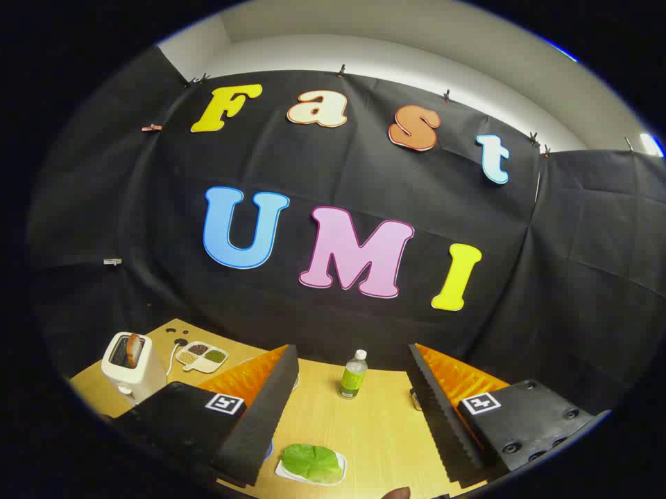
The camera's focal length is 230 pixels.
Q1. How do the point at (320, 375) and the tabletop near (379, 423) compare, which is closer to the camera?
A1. The tabletop near (379, 423), I think.

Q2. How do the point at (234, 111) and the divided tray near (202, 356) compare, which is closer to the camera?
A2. The divided tray near (202, 356), I think.

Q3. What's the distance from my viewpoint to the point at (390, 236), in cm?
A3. I'd say 77.0 centimeters.

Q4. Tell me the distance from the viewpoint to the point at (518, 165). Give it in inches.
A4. 29.2 inches.

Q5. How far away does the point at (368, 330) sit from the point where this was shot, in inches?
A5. I'd say 31.0 inches.

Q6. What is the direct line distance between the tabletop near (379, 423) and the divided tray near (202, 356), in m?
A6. That's roughly 0.600 meters.

